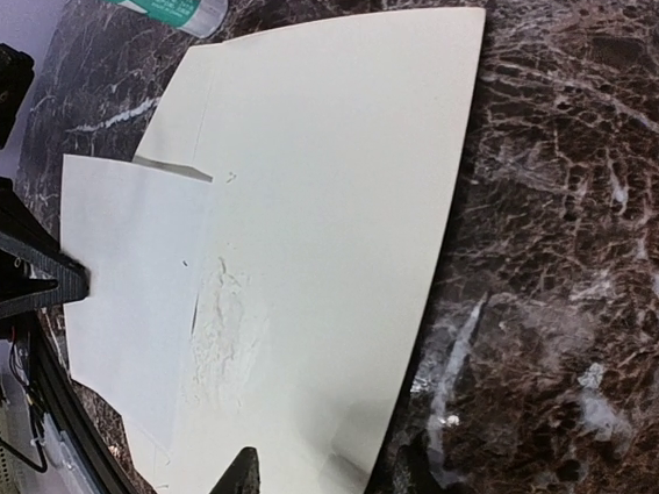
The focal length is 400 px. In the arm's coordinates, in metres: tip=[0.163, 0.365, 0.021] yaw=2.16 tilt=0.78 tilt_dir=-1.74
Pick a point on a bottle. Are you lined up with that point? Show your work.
Bottle: at (190, 6)
Where the gripper would land if it went straight down: (351, 449)
Offset right in the image ≈ -0.063 m
Offset up in the image ≈ 0.160 m
Image right, in the arm's axes = (cos(yaw), sin(yaw)) = (cos(2.16), sin(2.16)) = (-0.556, 0.831)
Image up, in the arm's axes = (-sin(yaw), cos(yaw)) = (-0.831, -0.556)
Move = offset right × image right + offset up × image up = -0.063 × (-0.556, 0.831) + 0.160 × (-0.831, -0.556) = (-0.098, -0.141) m
New position = tip + move = (0.163, 0.365) + (-0.098, -0.141) = (0.065, 0.224) m
Distance to move = √((-0.098)² + (-0.141)²) = 0.172 m
Lined up (within 0.02 m)? 0.172 ≥ 0.02, so no
